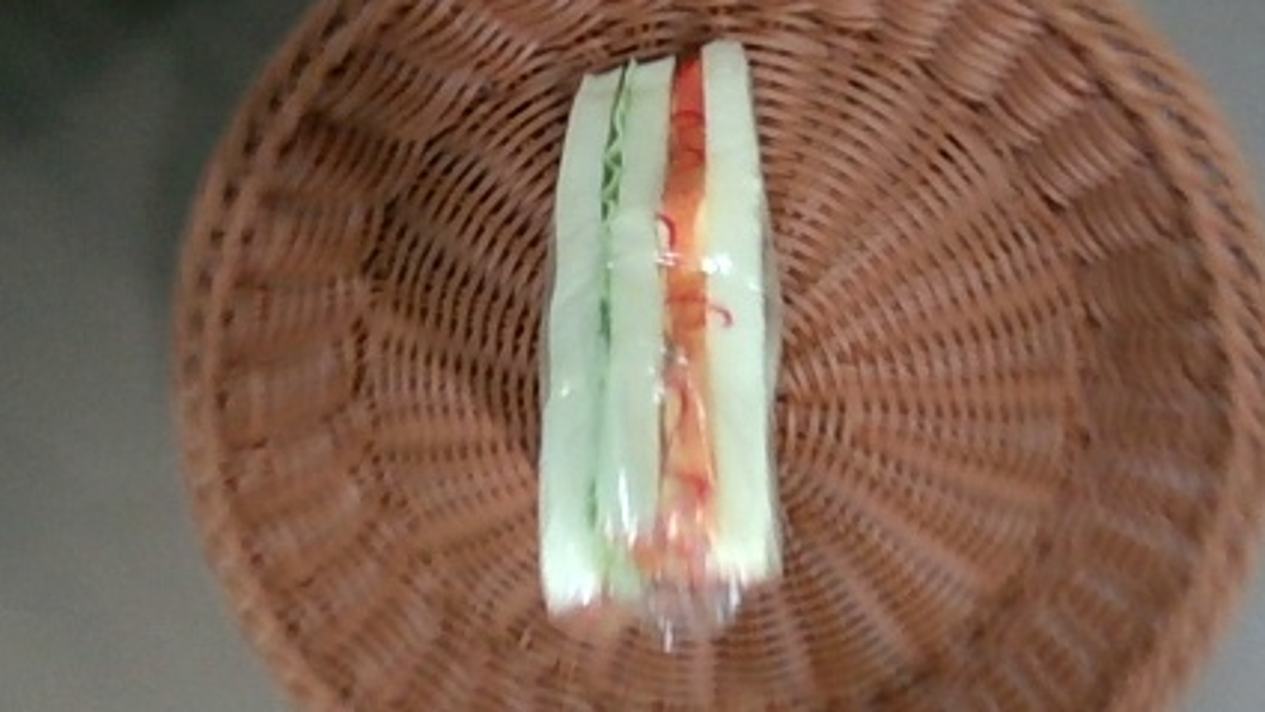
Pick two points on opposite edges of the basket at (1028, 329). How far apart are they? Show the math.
Real size ≈ 29.0 cm
Edges: (196, 514), (1259, 226)
Size in the image = sqrt((1259 - 196)^2 + (514 - 226)^2) = 1101 px
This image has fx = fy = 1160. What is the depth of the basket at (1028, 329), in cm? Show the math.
Distance from the camera = focal length * real size / size in the image = 1160 * 29.0 / 1101 = 30.6 cm
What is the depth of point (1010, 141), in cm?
31.8
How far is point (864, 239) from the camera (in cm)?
33.1
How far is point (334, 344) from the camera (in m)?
0.34
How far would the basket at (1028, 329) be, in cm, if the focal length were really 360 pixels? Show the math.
Distance from the camera = focal length * real size / size in the image = 360 * 29.0 / 1101 = 9.5 cm
